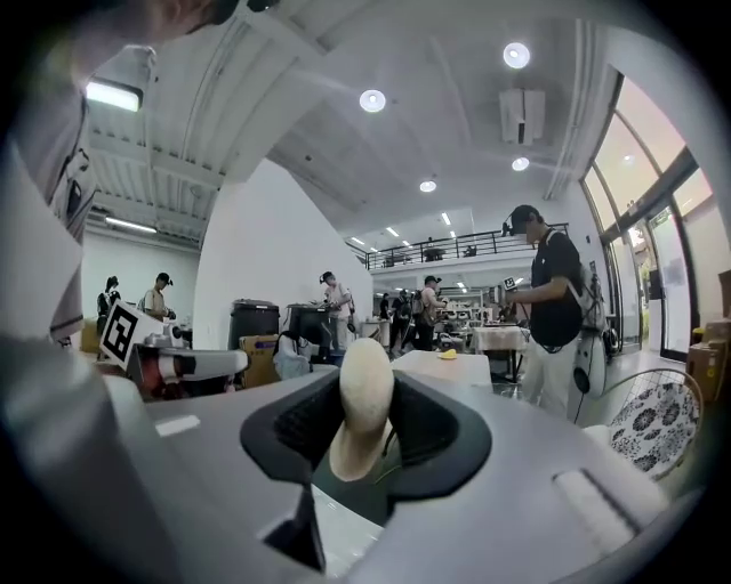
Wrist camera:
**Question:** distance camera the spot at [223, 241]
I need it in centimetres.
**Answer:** About 143.4cm.

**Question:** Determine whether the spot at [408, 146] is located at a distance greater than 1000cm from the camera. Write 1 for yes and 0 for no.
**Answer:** 0

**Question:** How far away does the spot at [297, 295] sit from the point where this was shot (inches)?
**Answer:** 110.5in or so.

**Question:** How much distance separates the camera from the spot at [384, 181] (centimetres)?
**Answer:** 568.3cm.

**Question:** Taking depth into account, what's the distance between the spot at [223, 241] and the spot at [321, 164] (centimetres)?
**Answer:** Best guess: 526.5cm.

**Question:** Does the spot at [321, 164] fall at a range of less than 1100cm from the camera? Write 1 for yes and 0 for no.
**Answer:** 1

